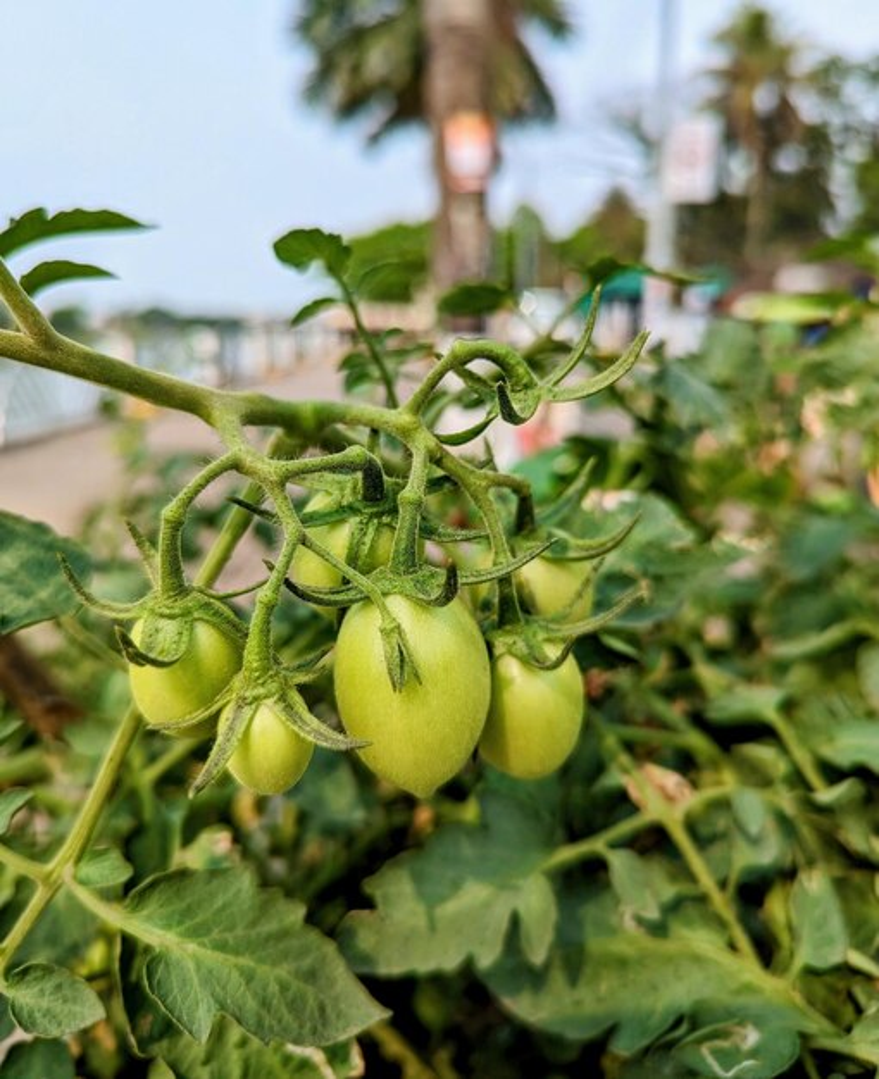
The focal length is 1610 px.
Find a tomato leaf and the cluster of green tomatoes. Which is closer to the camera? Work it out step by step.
Tomato leaf: pixel (638, 988), depth ≈ 43.0 cm
Cluster of green tomatoes: pixel (364, 688), depth ≈ 35.8 cm
Depths: 35.8 < 43.0
Answer: cluster of green tomatoes
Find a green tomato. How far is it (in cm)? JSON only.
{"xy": [421, 705], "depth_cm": 35.5}
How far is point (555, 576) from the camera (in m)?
0.41
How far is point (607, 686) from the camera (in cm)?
53.6
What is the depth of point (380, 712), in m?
0.36
